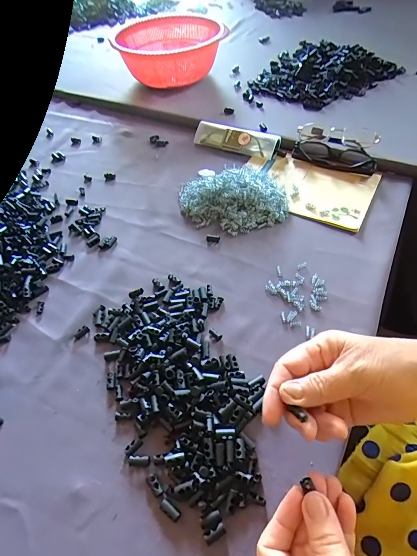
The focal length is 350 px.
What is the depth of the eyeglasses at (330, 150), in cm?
56.4
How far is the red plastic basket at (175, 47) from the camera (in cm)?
77.0
